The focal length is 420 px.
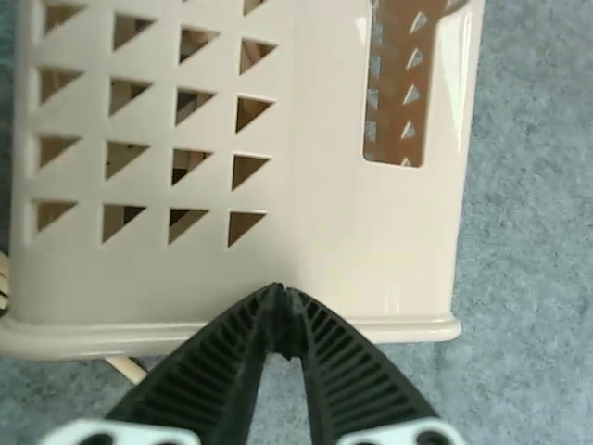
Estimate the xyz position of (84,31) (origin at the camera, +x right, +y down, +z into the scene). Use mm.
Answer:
(-58, -50, 109)

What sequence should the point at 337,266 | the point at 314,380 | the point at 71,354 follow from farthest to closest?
1. the point at 337,266
2. the point at 71,354
3. the point at 314,380

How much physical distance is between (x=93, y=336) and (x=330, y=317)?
64 mm

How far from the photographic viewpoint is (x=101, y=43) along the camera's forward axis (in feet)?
0.363

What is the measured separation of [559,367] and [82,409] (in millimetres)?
198

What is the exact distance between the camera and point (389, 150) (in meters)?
0.157

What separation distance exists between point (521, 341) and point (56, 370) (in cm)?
18.4

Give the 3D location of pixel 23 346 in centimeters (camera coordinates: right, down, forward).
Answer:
(-7.3, 3.2, 10.8)

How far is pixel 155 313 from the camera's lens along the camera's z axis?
0.121m

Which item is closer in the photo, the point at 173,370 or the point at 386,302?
the point at 173,370

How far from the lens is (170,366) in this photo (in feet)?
0.300

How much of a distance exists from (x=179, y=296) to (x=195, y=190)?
3.1 cm

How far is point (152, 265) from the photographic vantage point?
0.393 feet

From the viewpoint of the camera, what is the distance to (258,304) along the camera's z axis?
0.116m

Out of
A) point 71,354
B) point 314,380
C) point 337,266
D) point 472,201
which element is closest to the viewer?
point 314,380

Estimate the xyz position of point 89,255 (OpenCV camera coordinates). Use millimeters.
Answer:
(-59, 9, 114)

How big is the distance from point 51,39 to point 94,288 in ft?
0.217

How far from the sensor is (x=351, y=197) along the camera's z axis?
0.457 ft

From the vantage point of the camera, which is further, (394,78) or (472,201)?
(472,201)

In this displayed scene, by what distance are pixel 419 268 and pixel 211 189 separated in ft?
0.253

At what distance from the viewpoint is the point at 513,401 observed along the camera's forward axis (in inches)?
7.29

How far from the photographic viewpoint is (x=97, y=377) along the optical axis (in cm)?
14.0

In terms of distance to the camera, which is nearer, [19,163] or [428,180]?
[19,163]
